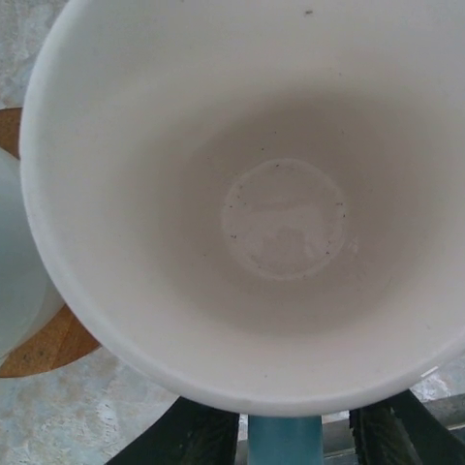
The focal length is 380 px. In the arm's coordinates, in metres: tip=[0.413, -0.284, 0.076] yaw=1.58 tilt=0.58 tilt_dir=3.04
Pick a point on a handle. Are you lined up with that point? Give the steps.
Handle: at (283, 426)
Where the gripper would land: (295, 365)
Offset right in the image ≈ -0.003 m
Offset up in the image ≈ -0.008 m
Image right, in the arm's axes = (cos(yaw), sin(yaw)) = (cos(1.58), sin(1.58)) = (-0.009, 1.000)
Image up, in the arm's axes = (-sin(yaw), cos(yaw)) = (-1.000, -0.009)
Move = offset right × image right + offset up × image up = -0.003 × (-0.009, 1.000) + (-0.008) × (-1.000, -0.009) = (0.008, -0.003) m
Target = tip + move = (0.413, -0.284) + (0.008, -0.003) = (0.421, -0.287) m
Distance to move = √(0.008² + (-0.003)²) = 0.009 m
Lined up (within 0.02 m)? 0.009 < 0.02, so yes
